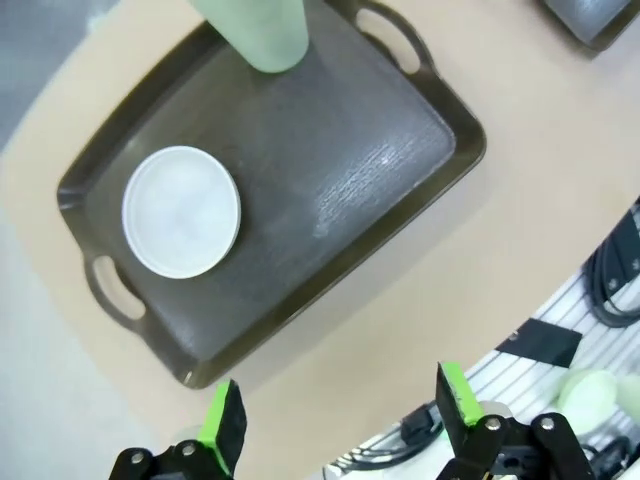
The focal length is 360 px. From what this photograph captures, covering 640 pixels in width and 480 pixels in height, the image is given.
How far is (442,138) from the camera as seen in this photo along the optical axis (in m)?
0.328

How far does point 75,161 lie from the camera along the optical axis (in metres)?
0.331

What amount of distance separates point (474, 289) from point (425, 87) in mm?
209

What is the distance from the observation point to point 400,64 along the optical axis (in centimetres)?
32.2

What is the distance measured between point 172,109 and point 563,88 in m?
0.434

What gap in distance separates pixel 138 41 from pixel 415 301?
1.326 ft

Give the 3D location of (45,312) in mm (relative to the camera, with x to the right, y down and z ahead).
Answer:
(-325, 78, 350)

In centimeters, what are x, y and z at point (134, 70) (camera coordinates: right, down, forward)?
(-19.0, -18.8, 32.1)

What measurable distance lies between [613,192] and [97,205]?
59.8 centimetres

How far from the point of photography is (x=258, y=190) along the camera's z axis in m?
0.333

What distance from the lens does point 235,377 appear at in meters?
0.355

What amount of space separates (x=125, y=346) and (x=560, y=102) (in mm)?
560

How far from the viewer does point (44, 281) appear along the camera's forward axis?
345mm

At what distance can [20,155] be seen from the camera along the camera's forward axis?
332 millimetres

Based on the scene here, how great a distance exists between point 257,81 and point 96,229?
227 mm

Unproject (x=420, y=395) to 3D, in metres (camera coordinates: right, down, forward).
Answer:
(0.115, 0.159, 0.359)

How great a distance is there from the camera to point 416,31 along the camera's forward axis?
0.318 meters

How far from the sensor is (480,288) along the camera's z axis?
1.135ft
